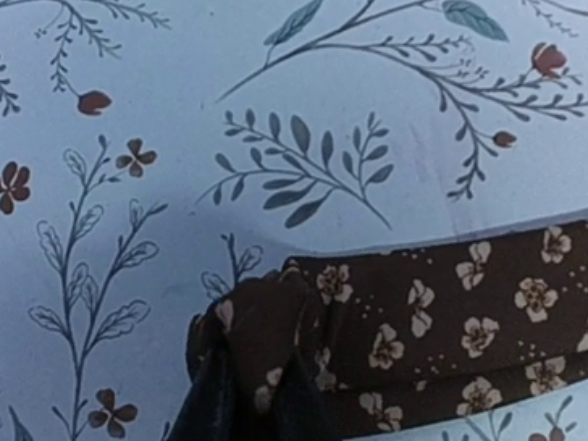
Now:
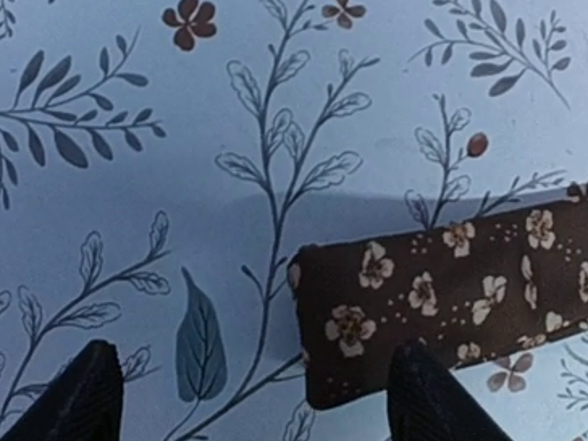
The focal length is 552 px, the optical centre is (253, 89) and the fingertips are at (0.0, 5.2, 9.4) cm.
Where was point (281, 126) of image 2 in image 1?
[79, 280]
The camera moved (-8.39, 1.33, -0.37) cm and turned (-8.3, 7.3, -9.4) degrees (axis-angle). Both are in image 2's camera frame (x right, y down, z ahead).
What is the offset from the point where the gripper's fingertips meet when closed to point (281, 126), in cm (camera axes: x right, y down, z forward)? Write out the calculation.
In image 1: (79, 280)
Lens distortion: large, but it has little effect on this depth
With the camera's turn undone = (79, 280) rotated by (8.3, -7.3, 9.4) degrees = (-17, 165)
Disparity in x = -17 - 281 = -298 px
Pixels from centre = -17 - 253 = -270 px
Depth = (focal length * move right - pixels from centre * move ahead) / disparity = (552 * (-8.39) - (-270) * (-0.37)) / (-298) = (-4631.28 - 99.9) / (-298) = -4731.18 / (-298) = 15.9 cm
Right of the camera = (x - centre x) * depth / focal length = (281 - 253) * 15.9 / 552 = 0.8 cm
Down from the camera = (y - centre y) * depth / focal length = (126 - 89) * 15.9 / 552 = 1.1 cm
Offset = (right, down, depth) - fingertips = (0.8, 1.1, 15.9) - (0.0, 5.2, 9.4) = (0.8, -4.1, 6.5) cm
Between the fingers? no
